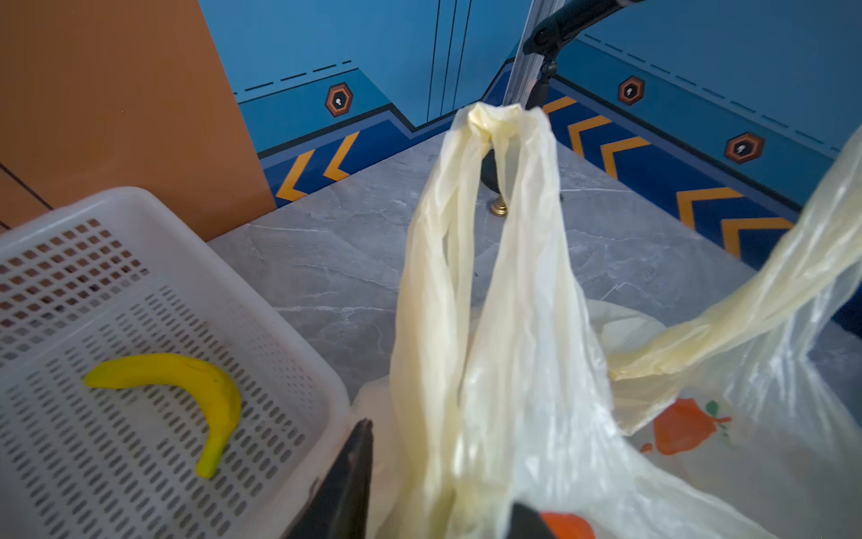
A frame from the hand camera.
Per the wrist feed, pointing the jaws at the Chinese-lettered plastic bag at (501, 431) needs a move up.
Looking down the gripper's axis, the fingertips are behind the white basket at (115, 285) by 23.5 cm.
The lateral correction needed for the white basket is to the left.
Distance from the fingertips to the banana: 31.5 cm.
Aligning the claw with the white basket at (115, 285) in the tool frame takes 34.9 cm to the left and 8.7 cm down.
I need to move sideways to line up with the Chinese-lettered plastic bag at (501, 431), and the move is 2.2 cm to the right.
